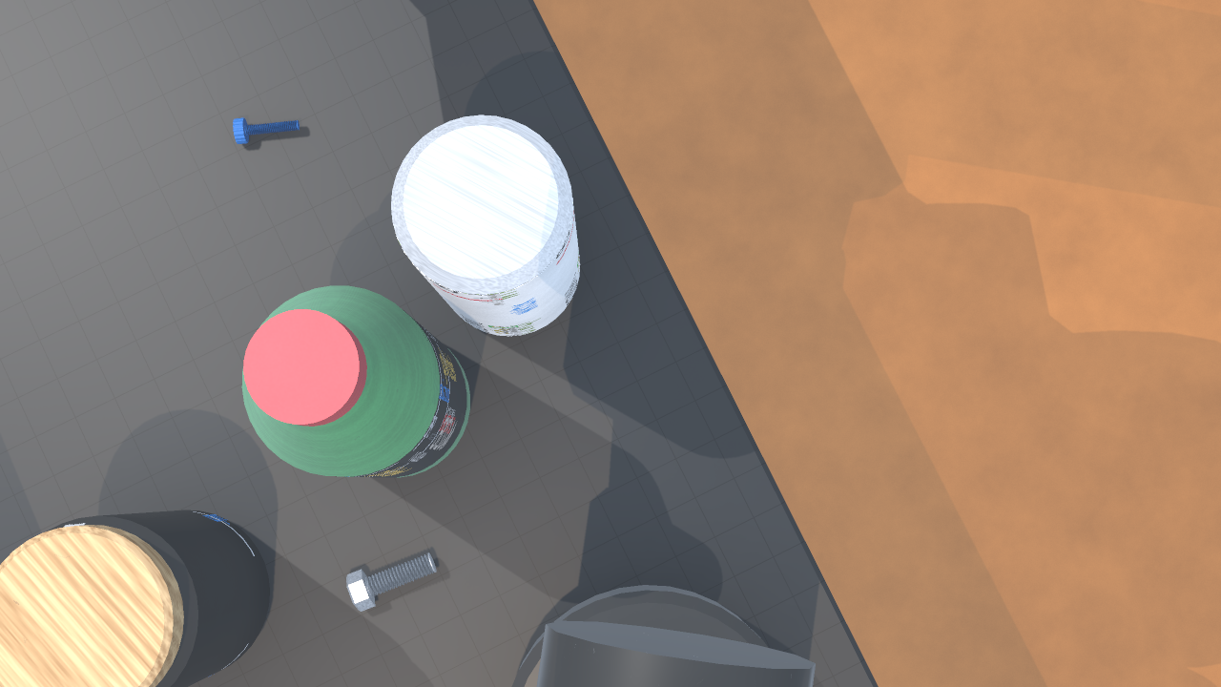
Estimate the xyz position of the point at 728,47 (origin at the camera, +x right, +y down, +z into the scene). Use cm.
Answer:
(10.2, -25.7, 130.4)

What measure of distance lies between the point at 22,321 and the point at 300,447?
0.197m

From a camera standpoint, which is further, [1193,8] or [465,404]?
[1193,8]

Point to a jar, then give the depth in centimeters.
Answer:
[130, 601], 43.4 centimeters

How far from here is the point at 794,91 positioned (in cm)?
130.1

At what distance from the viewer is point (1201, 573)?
1264mm

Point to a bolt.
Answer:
(385, 580)

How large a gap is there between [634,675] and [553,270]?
12.4cm

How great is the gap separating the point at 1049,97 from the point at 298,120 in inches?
35.29

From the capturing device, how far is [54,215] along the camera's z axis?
1.866 feet

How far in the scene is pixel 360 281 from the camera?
0.567 meters

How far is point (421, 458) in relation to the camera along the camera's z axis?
1.634 ft

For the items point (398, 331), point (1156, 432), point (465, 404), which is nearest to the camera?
point (398, 331)

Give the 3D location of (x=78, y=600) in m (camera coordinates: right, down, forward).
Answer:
(-0.154, 0.074, 0.434)

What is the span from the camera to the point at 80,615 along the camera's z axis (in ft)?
1.423

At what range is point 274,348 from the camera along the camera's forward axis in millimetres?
389

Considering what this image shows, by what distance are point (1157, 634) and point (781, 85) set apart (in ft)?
1.847

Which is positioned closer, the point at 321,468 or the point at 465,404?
the point at 321,468

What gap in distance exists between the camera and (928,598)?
4.138 ft
